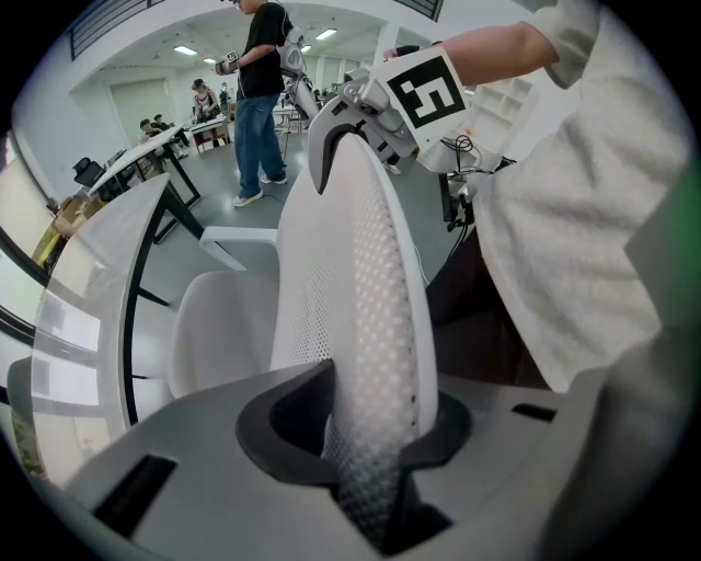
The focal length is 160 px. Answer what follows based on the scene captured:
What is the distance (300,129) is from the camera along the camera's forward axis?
8.286 feet

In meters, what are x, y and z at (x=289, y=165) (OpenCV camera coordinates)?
(-0.719, -1.380, 1.693)

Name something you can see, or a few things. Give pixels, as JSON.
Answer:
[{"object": "mesh backrest", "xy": [360, 273]}]

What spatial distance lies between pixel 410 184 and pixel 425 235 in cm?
86.5

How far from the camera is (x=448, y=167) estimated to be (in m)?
2.10

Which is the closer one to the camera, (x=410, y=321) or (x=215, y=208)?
(x=410, y=321)

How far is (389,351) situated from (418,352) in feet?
0.04

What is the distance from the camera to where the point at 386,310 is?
0.08 meters

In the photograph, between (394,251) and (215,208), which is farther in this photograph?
(215,208)

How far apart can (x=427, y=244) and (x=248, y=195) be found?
5.417 ft

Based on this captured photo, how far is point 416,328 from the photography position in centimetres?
6.6

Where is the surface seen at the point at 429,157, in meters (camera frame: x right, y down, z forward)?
(1.217, -1.875, 2.023)

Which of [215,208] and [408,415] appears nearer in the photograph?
[408,415]

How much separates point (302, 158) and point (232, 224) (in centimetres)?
136.9

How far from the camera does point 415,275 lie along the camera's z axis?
76 mm

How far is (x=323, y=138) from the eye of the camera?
149 mm

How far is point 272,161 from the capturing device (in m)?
1.29

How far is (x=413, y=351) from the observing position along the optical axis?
6.4cm
